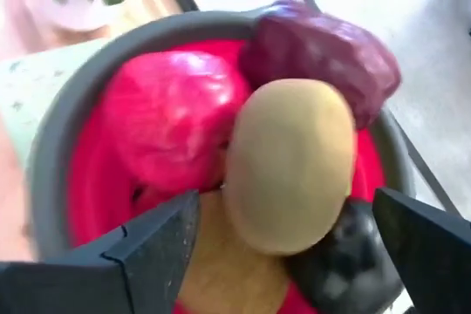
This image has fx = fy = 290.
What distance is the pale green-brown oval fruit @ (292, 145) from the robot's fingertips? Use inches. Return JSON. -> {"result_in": 0.9}
